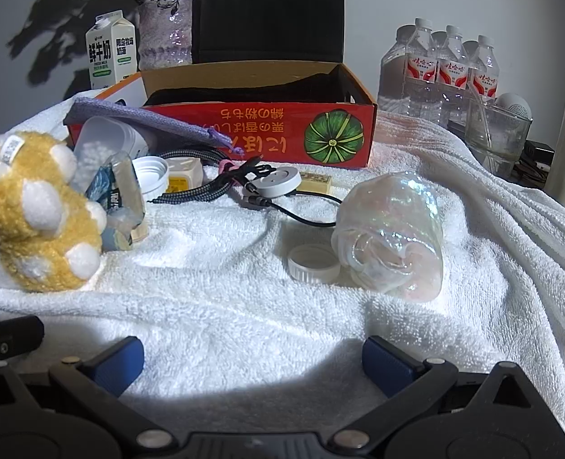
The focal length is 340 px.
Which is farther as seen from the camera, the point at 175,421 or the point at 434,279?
the point at 434,279

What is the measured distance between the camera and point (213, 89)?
47.4 centimetres

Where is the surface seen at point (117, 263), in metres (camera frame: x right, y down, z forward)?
(-0.094, 0.018, 0.174)

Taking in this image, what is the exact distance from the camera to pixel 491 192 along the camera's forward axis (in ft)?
0.777

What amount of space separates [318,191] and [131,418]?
242 millimetres

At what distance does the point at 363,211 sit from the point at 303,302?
5.1cm

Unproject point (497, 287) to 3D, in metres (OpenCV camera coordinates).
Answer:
(0.136, 0.033, 0.177)

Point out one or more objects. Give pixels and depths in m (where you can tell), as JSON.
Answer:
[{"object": "glass container", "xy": [497, 135]}, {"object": "open red cardboard box", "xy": [263, 135], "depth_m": 0.313}, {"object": "white lid", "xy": [312, 263], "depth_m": 0.177}]

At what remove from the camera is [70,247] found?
0.144m

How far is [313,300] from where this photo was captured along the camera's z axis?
0.511ft

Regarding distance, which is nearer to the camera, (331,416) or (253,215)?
(331,416)

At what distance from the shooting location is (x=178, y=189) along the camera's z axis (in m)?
0.260

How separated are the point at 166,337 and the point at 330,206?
16.1 centimetres

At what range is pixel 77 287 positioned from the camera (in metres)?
0.156

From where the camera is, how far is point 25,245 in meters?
0.124

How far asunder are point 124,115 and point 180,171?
0.215 feet

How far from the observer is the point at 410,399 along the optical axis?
2.65 inches

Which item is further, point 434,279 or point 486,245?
point 486,245
